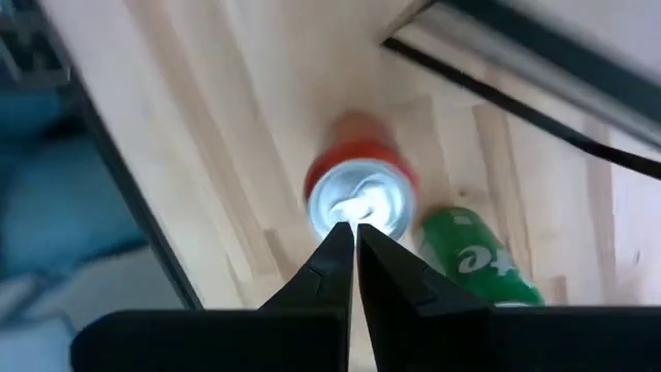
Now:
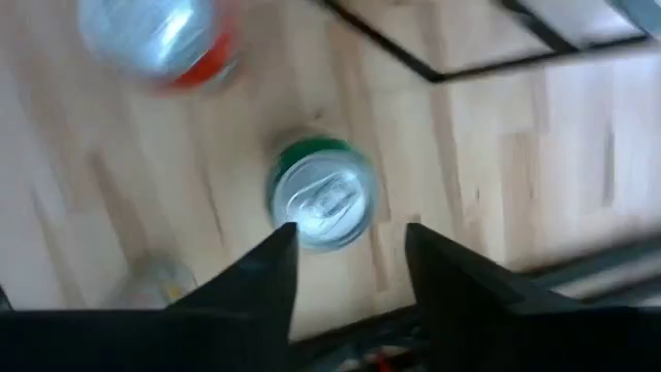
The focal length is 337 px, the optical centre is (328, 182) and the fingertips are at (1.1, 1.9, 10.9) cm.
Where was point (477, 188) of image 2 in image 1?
[638, 252]
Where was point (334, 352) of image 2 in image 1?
out of view
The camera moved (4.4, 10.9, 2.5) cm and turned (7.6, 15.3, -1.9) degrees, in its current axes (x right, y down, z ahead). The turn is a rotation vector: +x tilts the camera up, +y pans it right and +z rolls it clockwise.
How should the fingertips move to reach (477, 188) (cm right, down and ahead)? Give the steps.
In image 1: (638, 252)
Lens distortion: small
Without the rotation = (638, 252) rotated by (-7.6, -15.3, 1.9) degrees = (506, 291)
Parallax in y = 291 - 188 = 103 px
Pixels from centre = 291 - 182 = 109 px
Depth = (focal length × move down - pixels from centre × move ahead) / parallax = (337 × 10.9 - 109 × 2.5) / 103 = (3673.3 - 272.5) / 103 = 3400.8 / 103 = 33.0 cm
Right of the camera = (x - centre x) × depth / focal length = (477 - 328) × 33.0 / 337 = 14.6 cm
Down from the camera = (y - centre y) × depth / focal length = (188 - 182) × 33.0 / 337 = 0.6 cm
From the fingertips = (right, down, depth) - fingertips = (14.6, 0.6, 33.0) - (1.1, 1.9, 10.9) = (13.5, -1.3, 22.1) cm
Between the fingers? no
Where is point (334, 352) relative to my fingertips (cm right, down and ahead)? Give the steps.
In image 1: out of view, so can't triangulate
Estimated depth ≈ 30.9 cm
Right of the camera = (x - centre x) × depth / focal length = (334 - 328) × 30.9 / 337 = 0.6 cm
Down from the camera = (y - centre y) × depth / focal length = (352 - 182) × 30.9 / 337 = 15.6 cm
From the fingertips = (right, down, depth) - fingertips = (0.6, 15.6, 30.9) - (1.1, 1.9, 10.9) = (-0.5, 13.7, 20.0) cm
Between the fingers? no
